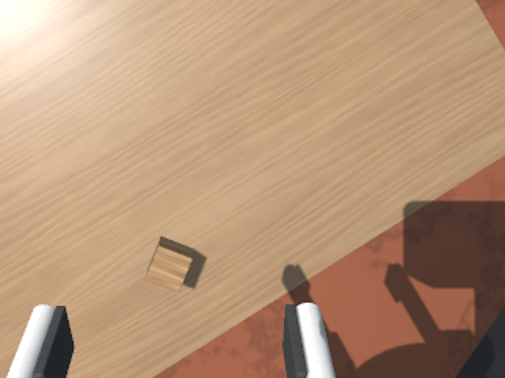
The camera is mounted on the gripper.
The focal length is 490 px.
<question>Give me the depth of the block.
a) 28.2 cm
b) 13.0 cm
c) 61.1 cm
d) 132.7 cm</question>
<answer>a</answer>
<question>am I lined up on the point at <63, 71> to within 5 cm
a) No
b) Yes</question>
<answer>a</answer>
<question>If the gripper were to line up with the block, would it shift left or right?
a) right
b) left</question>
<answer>b</answer>
